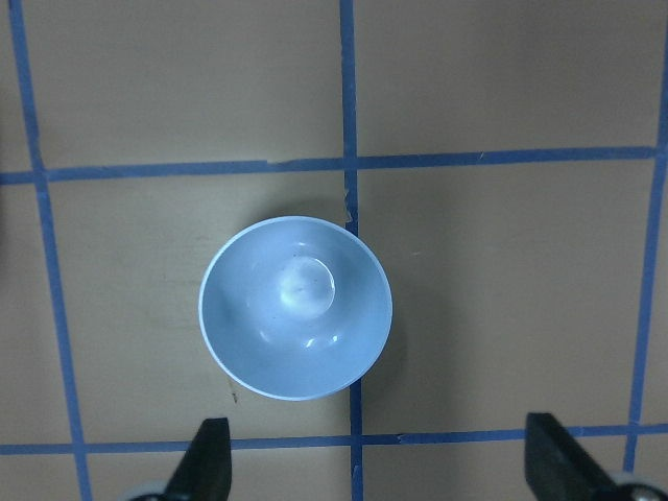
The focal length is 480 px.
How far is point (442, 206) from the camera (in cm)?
38.2
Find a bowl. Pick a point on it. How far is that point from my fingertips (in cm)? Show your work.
Where the fingertips would meet: pixel (374, 425), depth ≈ 16.0 cm
Bowl: pixel (295, 296), depth ≈ 39.7 cm
Ahead = object depth − fingertip depth = 39.7 − 16.0 = 23.7 cm
Right of the fingertips ≈ -4.7 cm
Down from the fingertips ≈ -1.9 cm
Distance = √(ahead² + right² + down²) = √(23.7² + (-4.7)² + (-1.9)²) = 24.2 cm
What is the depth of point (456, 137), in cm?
37.0
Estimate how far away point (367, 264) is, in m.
0.358
